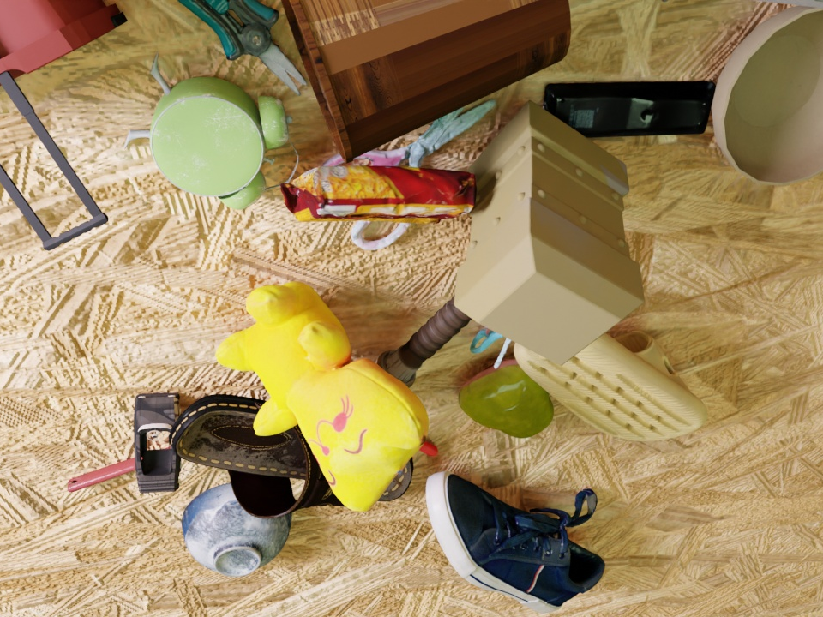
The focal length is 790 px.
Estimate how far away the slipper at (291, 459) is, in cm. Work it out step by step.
Edge pixels: (183, 411), (399, 497)
Actual size across the view ≈ 22.4 cm
Size in pixels = √((399 - 183)² + (497 - 411)²) = 232 px
Distance = focal length × actual size / size in pixels = 790 × 22.4 / 232 = 76.3 cm
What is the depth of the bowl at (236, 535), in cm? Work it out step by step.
Edge pixels: (185, 509), (276, 555)
Actual size across the view ≈ 10.7 cm
Size in pixels = √((276 - 185)² + (555 - 509)²) = 102 px
Distance = focal length × actual size / size in pixels = 790 × 10.7 / 102 = 82.9 cm
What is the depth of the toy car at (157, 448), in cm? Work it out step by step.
Edge pixels: (156, 393), (157, 492)
Actual size across the view ≈ 9.1 cm
Size in pixels = √((157 - 156)² + (492 - 393)²) = 99 px
Distance = focal length × actual size / size in pixels = 790 × 9.1 / 99 = 72.6 cm
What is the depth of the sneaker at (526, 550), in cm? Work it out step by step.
Edge pixels: (426, 503), (597, 503)
Actual size across the view ≈ 19.4 cm
Size in pixels = 597 - 426 = 171 px
Distance = focal length × actual size / size in pixels = 790 × 19.4 / 171 = 89.6 cm
